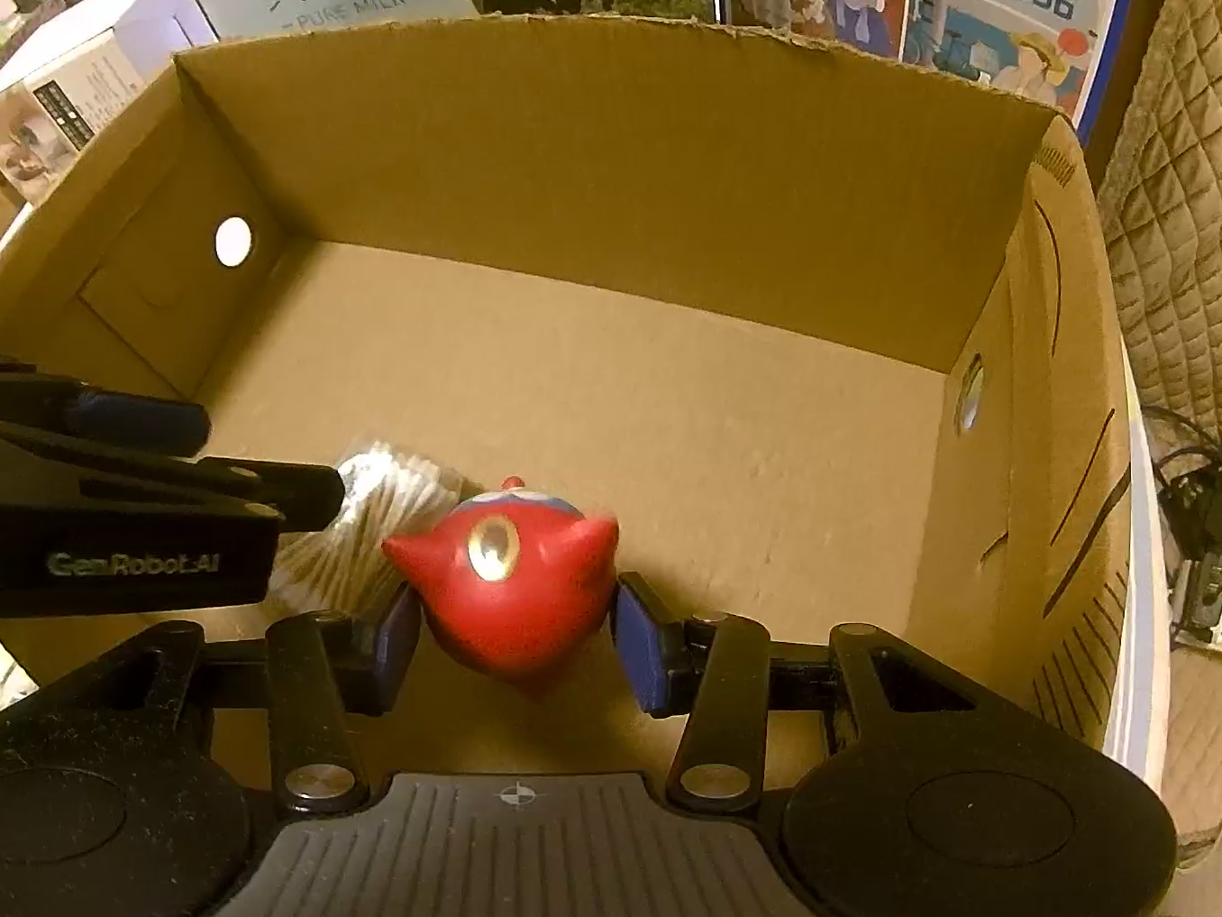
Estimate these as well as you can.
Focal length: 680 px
Carrying the cardboard box @ (766, 299) to the red cat figurine means a horizontal move to the left in the frame.
toward the cardboard box @ (766, 299), the camera-relative depth direction for the red cat figurine: farther
The cardboard box @ (766, 299) is the target; the vertical direction the red cat figurine needs to travel in the image is up.
